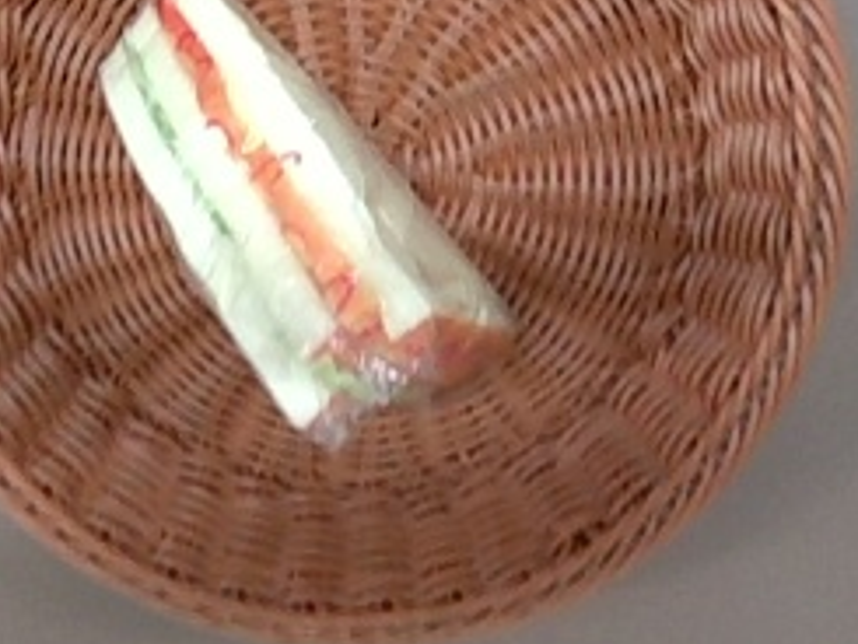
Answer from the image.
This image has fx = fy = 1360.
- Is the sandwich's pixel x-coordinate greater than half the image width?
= no
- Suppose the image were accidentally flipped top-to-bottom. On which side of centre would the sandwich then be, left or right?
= left
